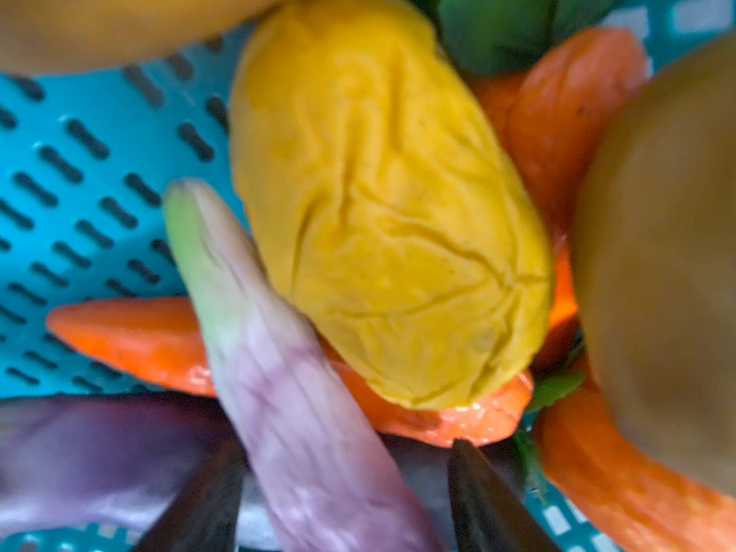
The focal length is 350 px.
est. distance the surface at x=46, y=375 to the surface at x=506, y=79:
15.1 cm
Distance (the surface at x=8, y=538, the surface at x=165, y=479):
6.4 cm
the surface at x=602, y=81 / the surface at x=183, y=439 distance:
11.9 cm
measured depth of the surface at x=165, y=479:
8.9 cm
depth of the surface at x=183, y=439:
9.2 cm
sensor-to-surface at x=602, y=81 distance:
6.4 cm
depth of the surface at x=506, y=79:
7.0 cm
